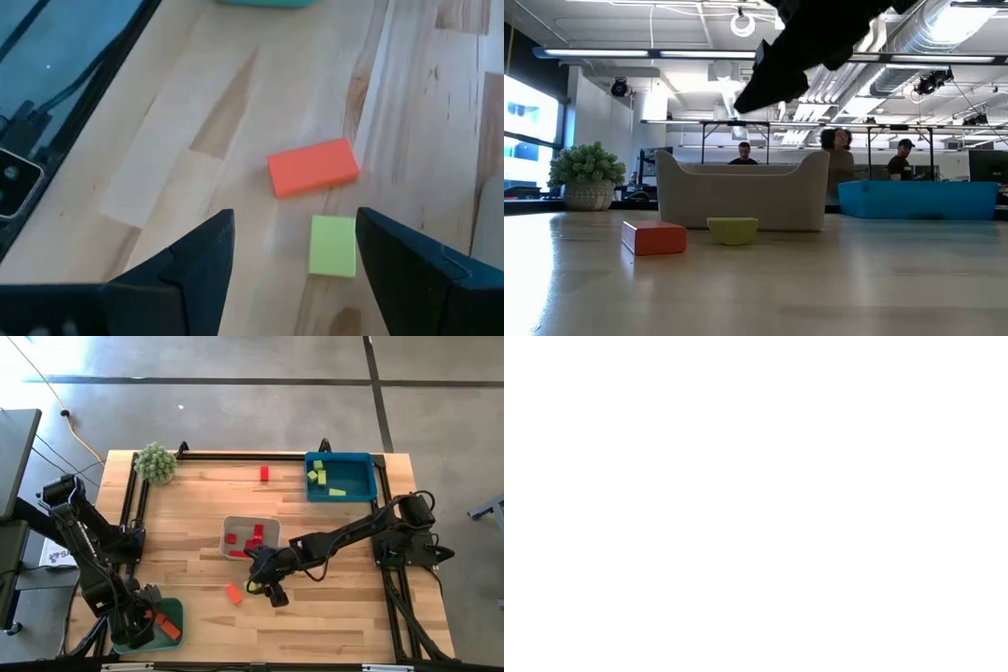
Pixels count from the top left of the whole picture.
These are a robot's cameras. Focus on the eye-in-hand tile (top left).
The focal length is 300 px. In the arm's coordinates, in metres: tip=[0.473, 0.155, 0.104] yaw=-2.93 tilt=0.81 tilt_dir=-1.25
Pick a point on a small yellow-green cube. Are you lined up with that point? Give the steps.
Small yellow-green cube: at (331, 244)
Where the gripper would land if lowered vertically: (302, 263)
Gap right in the image: about 0.019 m
Gap up in the image: about 0.009 m
Image right, in the arm's axes = (cos(yaw), sin(yaw)) = (cos(-2.93), sin(-2.93)) = (-0.978, -0.210)
Image up, in the arm's axes = (-sin(yaw), cos(yaw)) = (0.210, -0.978)
Move = gap right * image right + gap up * image up = 0.019 * (-0.978, -0.210) + 0.009 * (0.210, -0.978) = (-0.017, -0.013) m
New position = tip + move = (0.473, 0.155) + (-0.017, -0.013) = (0.456, 0.142) m
Distance to move = sqrt((-0.017)^2 + (-0.013)^2) = 0.021 m
Lined up (within 0.02 m)? 0.021 >= 0.02, so no
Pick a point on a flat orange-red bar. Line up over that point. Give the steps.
Flat orange-red bar: at (313, 168)
Where the gripper would land if lowered vertically: (302, 263)
Gap right in the image: about 0.010 m
Gap up in the image: about 0.062 m
Image right, in the arm's axes = (cos(yaw), sin(yaw)) = (cos(-2.93), sin(-2.93)) = (-0.978, -0.210)
Image up, in the arm's axes = (-sin(yaw), cos(yaw)) = (0.210, -0.978)
Move = gap right * image right + gap up * image up = 0.010 * (-0.978, -0.210) + 0.062 * (0.210, -0.978) = (0.003, -0.063) m
New position = tip + move = (0.473, 0.155) + (0.003, -0.063) = (0.476, 0.092) m
Distance to move = sqrt(0.003^2 + (-0.063)^2) = 0.063 m
Lined up already (within 0.02 m)? 0.063 >= 0.02, so no
